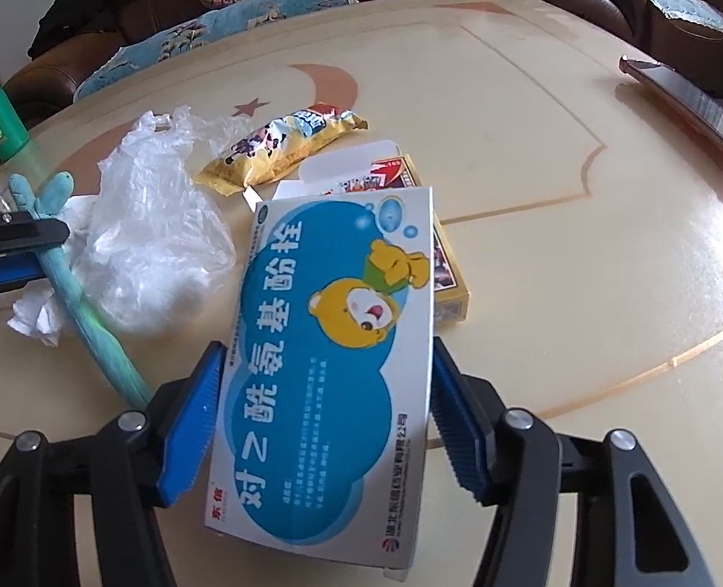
Relative to the camera, the surface at (x=533, y=77) sits at a depth of 10.3in.
In this photo, of the sword located at (x=93, y=337) and the surface at (x=386, y=516), the one closer to the camera is the surface at (x=386, y=516).
The camera is separated from the bag located at (x=148, y=238) by 6.0in.
The yellow snack wrapper located at (x=279, y=148) appears at a camera distance of 7.9in.
From the viewpoint of this photo, the white tissue located at (x=31, y=316) is 5.9in away.
Straight-line distance, the white tissue located at (x=31, y=316) to the bag located at (x=148, y=238): 3.6in.
From the yellow snack wrapper located at (x=279, y=148) to the sword located at (x=93, y=337) it is 5.6in.
The surface at (x=483, y=464) appears at a camera distance of 2.8in.
